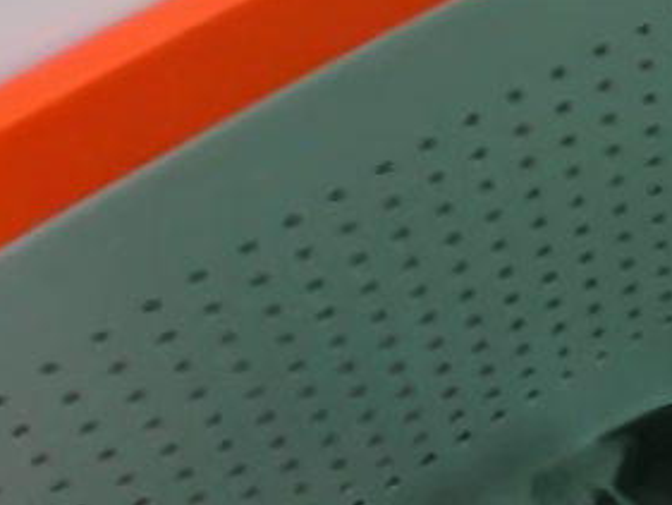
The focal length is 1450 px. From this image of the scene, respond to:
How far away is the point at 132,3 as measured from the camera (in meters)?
0.23

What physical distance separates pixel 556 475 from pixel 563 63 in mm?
109

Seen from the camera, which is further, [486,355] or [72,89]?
[486,355]

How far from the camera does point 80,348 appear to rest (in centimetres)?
26.1

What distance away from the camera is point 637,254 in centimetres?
32.9

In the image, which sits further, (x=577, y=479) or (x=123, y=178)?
(x=577, y=479)

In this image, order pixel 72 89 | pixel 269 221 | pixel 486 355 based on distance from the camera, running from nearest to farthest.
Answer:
pixel 72 89 < pixel 269 221 < pixel 486 355

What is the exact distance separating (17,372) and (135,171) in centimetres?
4.3

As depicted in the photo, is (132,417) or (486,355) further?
(486,355)

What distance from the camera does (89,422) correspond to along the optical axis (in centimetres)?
27.5

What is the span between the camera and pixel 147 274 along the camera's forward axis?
257 mm

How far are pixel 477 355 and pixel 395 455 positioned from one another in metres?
0.03

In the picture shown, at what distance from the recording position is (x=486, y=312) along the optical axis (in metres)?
0.32

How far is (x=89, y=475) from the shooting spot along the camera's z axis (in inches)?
11.23

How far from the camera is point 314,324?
0.946 feet

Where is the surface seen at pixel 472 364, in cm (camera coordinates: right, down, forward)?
(3.0, 2.5, 32.6)

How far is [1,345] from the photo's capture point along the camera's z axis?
251 millimetres

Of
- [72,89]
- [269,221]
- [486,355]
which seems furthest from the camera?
[486,355]

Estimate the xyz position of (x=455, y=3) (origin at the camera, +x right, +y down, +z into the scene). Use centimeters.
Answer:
(2.1, -4.3, 24.9)

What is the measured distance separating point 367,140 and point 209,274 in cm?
3.7

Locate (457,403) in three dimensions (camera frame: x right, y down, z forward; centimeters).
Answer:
(2.8, 3.4, 33.3)

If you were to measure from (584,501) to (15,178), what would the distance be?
153mm

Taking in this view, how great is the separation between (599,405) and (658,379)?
1.8 cm
